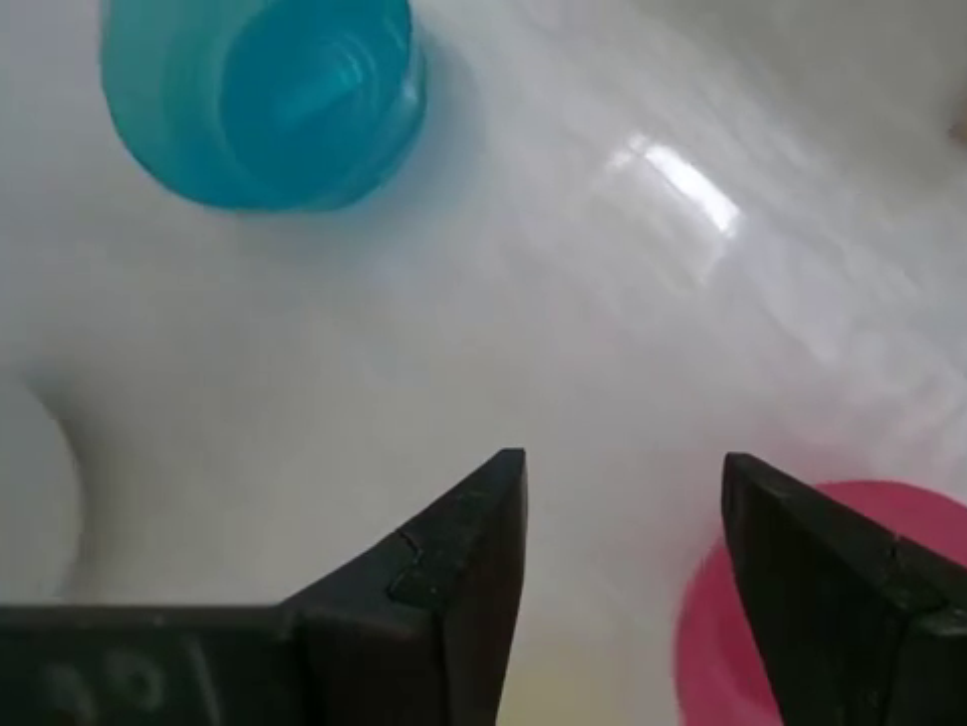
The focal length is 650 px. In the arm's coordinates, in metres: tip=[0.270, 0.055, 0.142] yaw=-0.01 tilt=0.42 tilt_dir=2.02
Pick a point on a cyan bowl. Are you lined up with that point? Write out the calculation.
Cyan bowl: at (258, 91)
Going straight down, the gripper lands at: (669, 421)
Offset right in the image ~ -0.165 m
Offset up in the image ~ 0.135 m
Image right, in the arm's axes = (cos(yaw), sin(yaw)) = (cos(-0.01), sin(-0.01)) = (1.000, -0.010)
Image up, in the arm's axes = (-sin(yaw), cos(yaw)) = (0.010, 1.000)
Move = offset right * image right + offset up * image up = -0.165 * (1.000, -0.010) + 0.135 * (0.010, 1.000) = (-0.164, 0.137) m
New position = tip + move = (0.270, 0.055) + (-0.164, 0.137) = (0.106, 0.192) m
Distance to move = sqrt((-0.164)**2 + 0.137**2) = 0.214 m
Lined up (within 0.02 m)? 0.214 >= 0.02, so no
